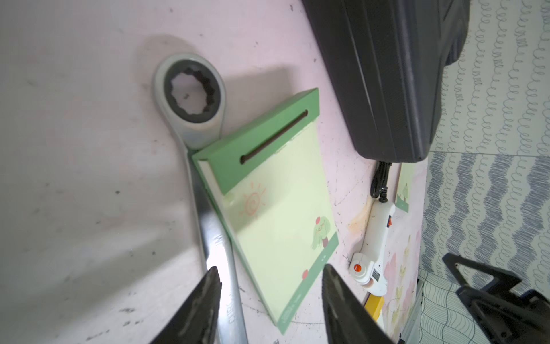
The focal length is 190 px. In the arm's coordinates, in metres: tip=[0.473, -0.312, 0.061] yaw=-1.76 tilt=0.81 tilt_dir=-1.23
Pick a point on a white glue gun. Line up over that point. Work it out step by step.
White glue gun: pixel (365, 267)
Spot straight below the gripper: (250, 261)
Error right in the picture ≈ 0.167 m
Error up in the picture ≈ -0.072 m
Picture right, in the arm's axes = (cos(yaw), sin(yaw)) = (cos(-1.76), sin(-1.76)) = (-0.188, -0.982)
Picture up, in the arm's axes = (-sin(yaw), cos(yaw)) = (0.982, -0.188)
Move = error right · picture right + error up · picture up = 0.167 · (-0.188, -0.982) + (-0.072) · (0.982, -0.188) = (-0.102, -0.150) m
Target = tip + move = (0.473, -0.312) + (-0.102, -0.150) = (0.371, -0.462) m
Length of the move = √((-0.102)² + (-0.150)²) = 0.181 m
Lined up before the move (within 0.02 m)? 0.181 ≥ 0.02, so no
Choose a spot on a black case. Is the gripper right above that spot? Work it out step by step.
Black case: pixel (388, 44)
Spot straight below the gripper: (250, 261)
Error right in the picture ≈ 0.085 m
Error up in the picture ≈ 0.121 m
Picture right, in the arm's axes = (cos(yaw), sin(yaw)) = (cos(-1.76), sin(-1.76)) = (-0.188, -0.982)
Picture up, in the arm's axes = (-sin(yaw), cos(yaw)) = (0.982, -0.188)
Move = error right · picture right + error up · picture up = 0.085 · (-0.188, -0.982) + 0.121 · (0.982, -0.188) = (0.103, -0.106) m
Target = tip + move = (0.473, -0.312) + (0.103, -0.106) = (0.576, -0.418) m
Length of the move = √(0.103² + (-0.106)²) = 0.148 m
Lined up (within 0.02 m)? 0.148 ≥ 0.02, so no
